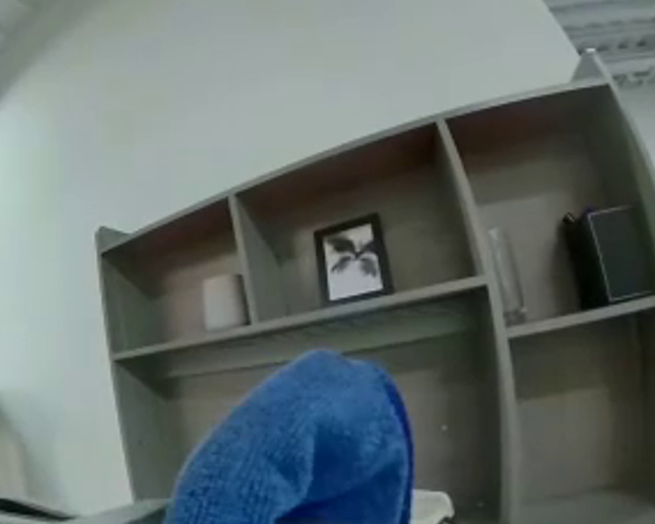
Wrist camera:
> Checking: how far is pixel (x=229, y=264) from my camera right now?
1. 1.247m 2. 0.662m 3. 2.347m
2.
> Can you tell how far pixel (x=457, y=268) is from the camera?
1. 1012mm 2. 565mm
2.
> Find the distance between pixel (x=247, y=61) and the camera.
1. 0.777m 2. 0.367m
1.
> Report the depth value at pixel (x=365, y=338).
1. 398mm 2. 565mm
2.
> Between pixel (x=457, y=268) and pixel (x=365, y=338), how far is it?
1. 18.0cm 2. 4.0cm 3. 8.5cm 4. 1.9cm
1.
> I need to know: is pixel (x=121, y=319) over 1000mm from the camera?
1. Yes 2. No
2.
